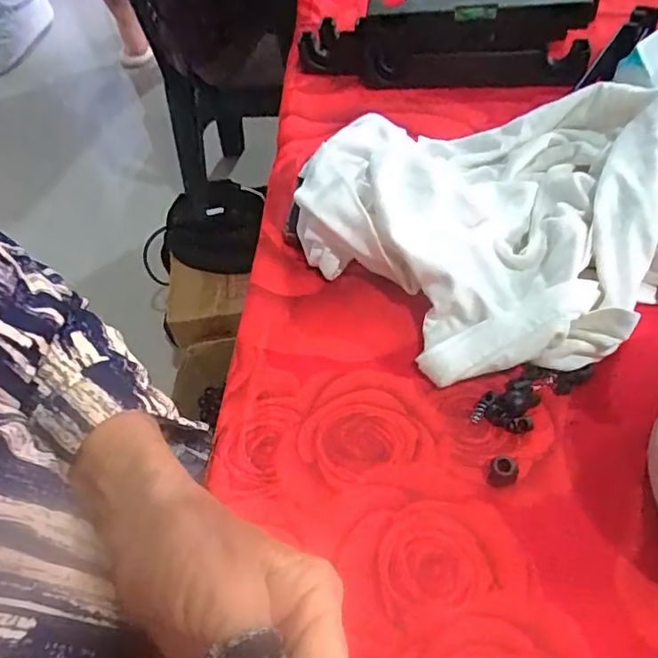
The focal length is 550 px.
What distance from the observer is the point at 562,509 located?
263 mm

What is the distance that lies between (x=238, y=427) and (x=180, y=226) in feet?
2.139

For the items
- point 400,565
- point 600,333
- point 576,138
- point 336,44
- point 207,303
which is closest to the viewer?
point 400,565

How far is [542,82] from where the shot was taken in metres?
0.494

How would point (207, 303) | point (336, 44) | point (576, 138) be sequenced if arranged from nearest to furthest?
point (576, 138) → point (336, 44) → point (207, 303)

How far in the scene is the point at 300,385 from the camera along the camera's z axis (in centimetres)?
33.2

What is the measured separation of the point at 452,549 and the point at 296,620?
0.101m

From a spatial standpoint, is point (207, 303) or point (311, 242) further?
point (207, 303)

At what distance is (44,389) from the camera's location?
282 millimetres

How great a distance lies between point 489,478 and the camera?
27.6 cm

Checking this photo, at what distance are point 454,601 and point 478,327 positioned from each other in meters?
0.150

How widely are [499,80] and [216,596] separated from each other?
490 mm

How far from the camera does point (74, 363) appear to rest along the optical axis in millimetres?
292

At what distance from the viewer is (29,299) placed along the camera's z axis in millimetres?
293

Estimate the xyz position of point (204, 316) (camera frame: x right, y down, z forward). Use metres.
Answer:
(-0.170, -0.012, 0.791)

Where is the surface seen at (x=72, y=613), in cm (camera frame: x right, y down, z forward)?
(-9.2, 10.4, 19.3)

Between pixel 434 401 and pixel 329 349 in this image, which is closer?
pixel 434 401

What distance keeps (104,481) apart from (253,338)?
0.149 meters

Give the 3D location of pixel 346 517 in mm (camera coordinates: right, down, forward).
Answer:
(9, 98, 271)

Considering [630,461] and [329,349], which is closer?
[630,461]

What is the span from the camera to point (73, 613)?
19.4cm

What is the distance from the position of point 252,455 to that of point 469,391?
0.130m

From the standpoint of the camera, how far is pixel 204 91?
0.975 m
